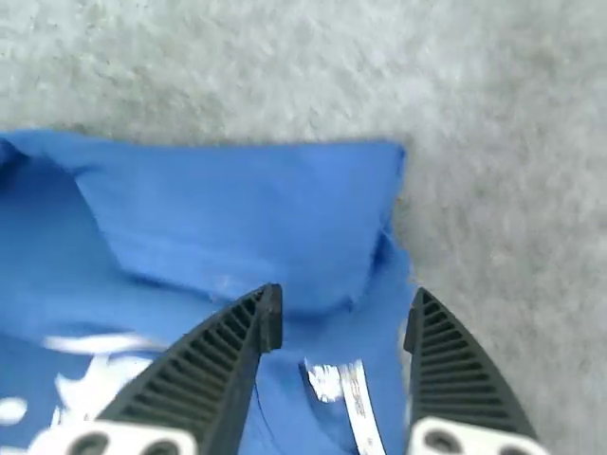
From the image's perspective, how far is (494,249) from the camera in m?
0.186

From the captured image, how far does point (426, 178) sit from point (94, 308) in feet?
0.459

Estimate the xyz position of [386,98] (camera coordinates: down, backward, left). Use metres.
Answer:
(-0.054, -0.179, -0.031)

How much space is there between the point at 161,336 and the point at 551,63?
0.194 metres

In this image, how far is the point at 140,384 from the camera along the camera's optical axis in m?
0.086

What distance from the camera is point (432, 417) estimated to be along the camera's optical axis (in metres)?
0.081

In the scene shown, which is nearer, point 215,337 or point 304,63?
point 215,337

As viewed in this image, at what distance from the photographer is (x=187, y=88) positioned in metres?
0.173

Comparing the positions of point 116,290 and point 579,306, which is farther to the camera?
point 579,306

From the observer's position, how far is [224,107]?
175 millimetres

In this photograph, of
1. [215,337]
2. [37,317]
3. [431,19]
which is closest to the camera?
[215,337]

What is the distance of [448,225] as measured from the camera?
184 mm

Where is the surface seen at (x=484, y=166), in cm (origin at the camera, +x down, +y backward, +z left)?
(-2.6, -18.3, -7.3)

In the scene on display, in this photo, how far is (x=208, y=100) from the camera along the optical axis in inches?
6.86

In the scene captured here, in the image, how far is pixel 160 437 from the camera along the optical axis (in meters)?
0.073

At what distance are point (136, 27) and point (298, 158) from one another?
0.083 meters

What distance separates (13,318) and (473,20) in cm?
21.4

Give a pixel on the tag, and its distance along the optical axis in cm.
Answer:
[334,383], 16.7 cm
